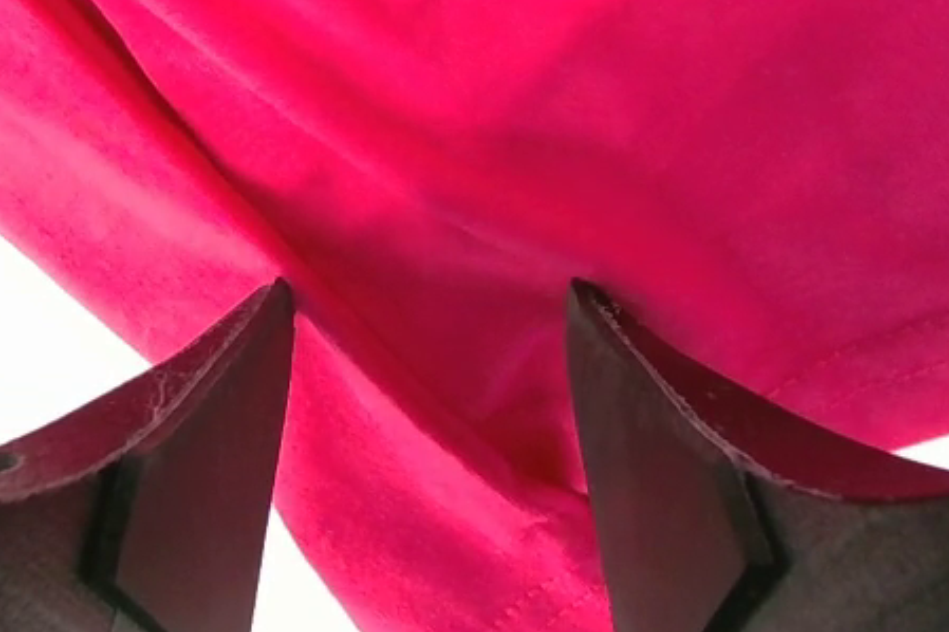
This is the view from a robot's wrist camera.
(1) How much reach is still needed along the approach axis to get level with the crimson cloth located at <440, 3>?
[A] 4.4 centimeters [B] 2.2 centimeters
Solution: [B]
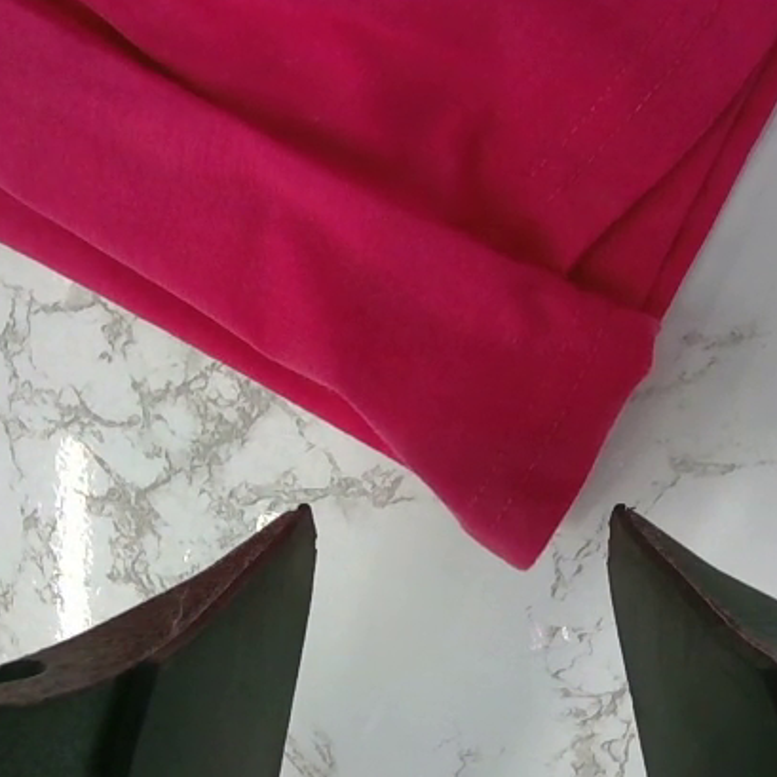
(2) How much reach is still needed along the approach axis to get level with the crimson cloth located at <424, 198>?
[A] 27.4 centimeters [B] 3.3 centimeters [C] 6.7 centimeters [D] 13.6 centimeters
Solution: [C]
